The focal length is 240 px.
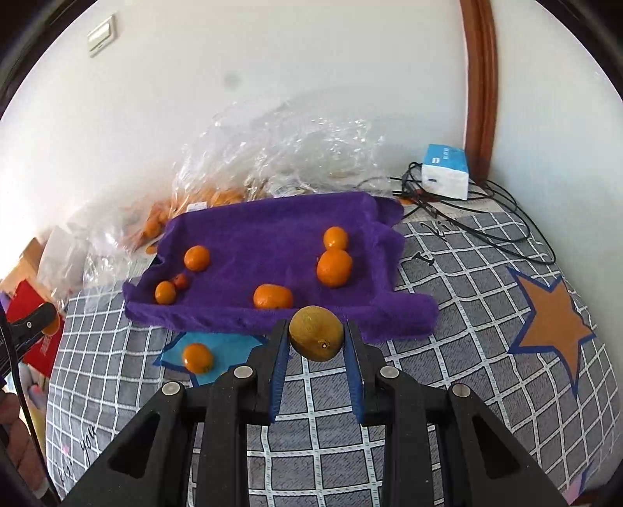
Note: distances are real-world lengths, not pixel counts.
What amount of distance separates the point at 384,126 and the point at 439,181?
175 mm

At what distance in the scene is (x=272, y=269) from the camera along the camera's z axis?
0.994ft

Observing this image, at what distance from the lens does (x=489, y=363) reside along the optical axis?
168mm

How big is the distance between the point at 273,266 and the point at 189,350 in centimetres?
14.8

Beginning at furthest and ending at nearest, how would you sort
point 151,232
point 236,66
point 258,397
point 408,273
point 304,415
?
point 151,232 → point 236,66 → point 408,273 → point 304,415 → point 258,397

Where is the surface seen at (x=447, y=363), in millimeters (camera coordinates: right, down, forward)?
(124, 92, 188)

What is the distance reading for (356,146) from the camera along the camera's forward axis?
0.376 m

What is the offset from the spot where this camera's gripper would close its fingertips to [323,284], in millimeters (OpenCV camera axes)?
(8, -15, 144)

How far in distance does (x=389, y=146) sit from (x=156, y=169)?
526mm

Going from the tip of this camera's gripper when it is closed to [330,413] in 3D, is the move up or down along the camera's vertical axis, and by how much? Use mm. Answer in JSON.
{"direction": "down", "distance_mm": 92}

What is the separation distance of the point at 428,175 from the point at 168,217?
1.688 ft

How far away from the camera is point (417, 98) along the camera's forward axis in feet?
1.268

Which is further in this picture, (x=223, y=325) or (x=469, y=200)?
(x=469, y=200)

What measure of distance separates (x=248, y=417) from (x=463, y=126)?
648mm

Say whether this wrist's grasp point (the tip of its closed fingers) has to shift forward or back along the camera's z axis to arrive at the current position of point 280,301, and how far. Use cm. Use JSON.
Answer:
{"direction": "forward", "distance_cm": 10.3}

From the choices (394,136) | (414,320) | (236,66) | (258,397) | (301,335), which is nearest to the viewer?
(258,397)

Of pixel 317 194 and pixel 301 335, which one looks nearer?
pixel 301 335

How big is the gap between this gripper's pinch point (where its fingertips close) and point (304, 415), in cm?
10.9

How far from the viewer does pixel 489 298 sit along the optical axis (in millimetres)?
225

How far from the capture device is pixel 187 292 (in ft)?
0.962

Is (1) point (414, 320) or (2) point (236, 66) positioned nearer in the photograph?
(1) point (414, 320)

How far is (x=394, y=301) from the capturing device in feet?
0.679

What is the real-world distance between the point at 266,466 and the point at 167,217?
18.88 inches

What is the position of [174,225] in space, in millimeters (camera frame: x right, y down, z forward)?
(-248, -70, 364)

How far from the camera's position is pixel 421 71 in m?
0.343

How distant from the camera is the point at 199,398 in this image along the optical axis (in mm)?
64

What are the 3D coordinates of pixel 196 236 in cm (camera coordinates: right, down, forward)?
(-20.6, -5.1, 37.5)
